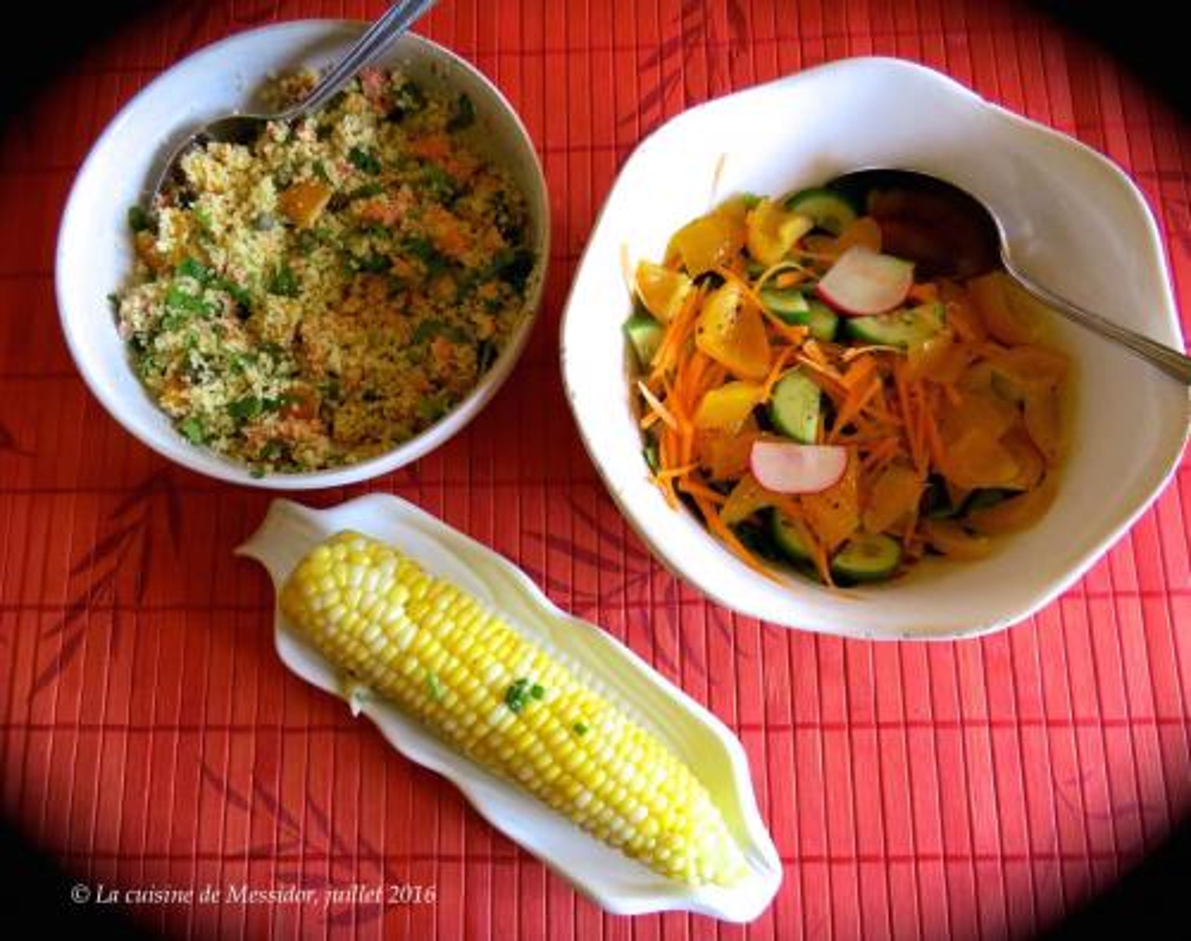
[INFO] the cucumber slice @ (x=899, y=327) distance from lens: 51.1 cm
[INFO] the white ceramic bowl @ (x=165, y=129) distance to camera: 53.6 cm
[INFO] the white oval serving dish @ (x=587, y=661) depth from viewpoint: 53.9 cm
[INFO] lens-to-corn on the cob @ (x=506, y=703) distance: 50.7 cm
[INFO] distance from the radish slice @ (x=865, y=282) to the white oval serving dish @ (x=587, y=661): 17.0 cm
